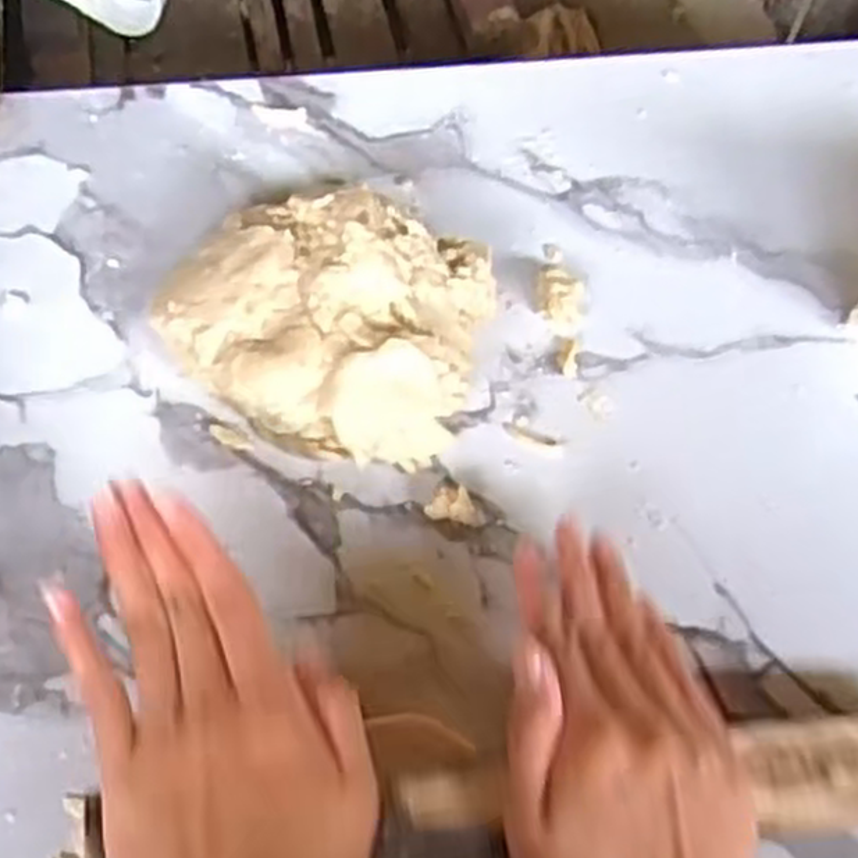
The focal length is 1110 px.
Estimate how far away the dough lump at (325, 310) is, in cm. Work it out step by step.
Edges: (190, 255), (470, 409)
Physical size ≈ 13.4 cm
Size in the image = √((470 - 190)² + (409 - 255)²) = 320 px
Distance = focal length · physical size / size in the image = 1110 · 13.4 / 320 = 46.5 cm
